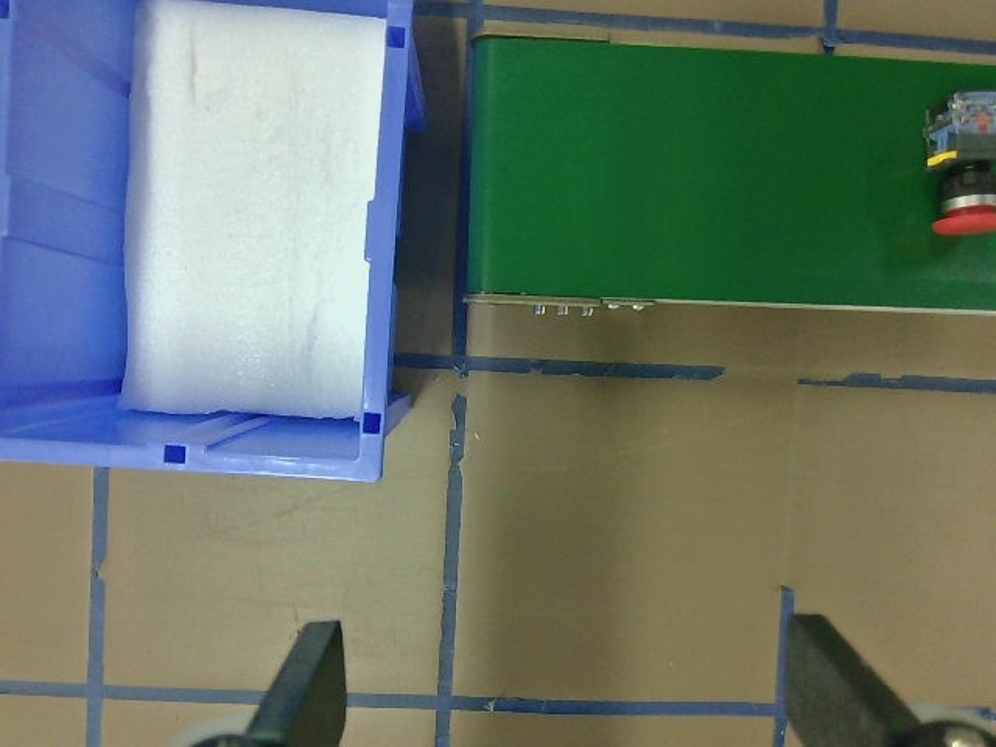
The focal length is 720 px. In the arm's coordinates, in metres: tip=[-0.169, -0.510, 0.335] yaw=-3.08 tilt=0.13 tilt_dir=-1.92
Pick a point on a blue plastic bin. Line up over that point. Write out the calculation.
Blue plastic bin: at (64, 47)
Where the gripper would land: (499, 463)
Error right in the picture ≈ -0.233 m
Error up in the picture ≈ 0.242 m
Picture right, in the arm's axes = (cos(yaw), sin(yaw)) = (cos(-3.08), sin(-3.08)) = (-0.998, -0.062)
Picture up, in the arm's axes = (-sin(yaw), cos(yaw)) = (0.062, -0.998)
Move = error right · picture right + error up · picture up = -0.233 · (-0.998, -0.062) + 0.242 · (0.062, -0.998) = (0.248, -0.227) m
Goal = tip + move = (-0.169, -0.510) + (0.248, -0.227) = (0.079, -0.737) m
Length of the move = √(0.248² + (-0.227)²) = 0.336 m
Already lined up (within 0.02 m)? 0.336 ≥ 0.02, so no
